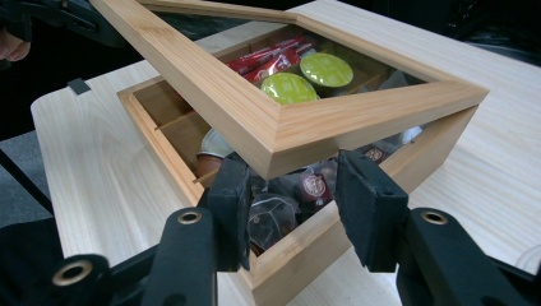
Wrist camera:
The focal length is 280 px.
which of the lid located at (255,121) and the spot at pixel (489,154) does the camera see from farther away
=> The spot at pixel (489,154)
Tell me the distance from the viewpoint to the spot at pixel (336,284). I need it in cm.
=> 20.6 cm
Is the spot at pixel (299,288) set back farther from the camera than the spot at pixel (162,133)?
=> No
depth of the spot at pixel (266,101)
I need it in cm.
=> 10.9 cm
Estimate the camera's range to the spot at pixel (79,233). I need it in cm.
=> 24.7 cm
Find the distance between the spot at pixel (437,160) and the camera. I need it in cm.
=> 24.5 cm
how far is it the lid located at (255,121) to the spot at pixel (336,284)
I need it in cm.
=> 16.6 cm
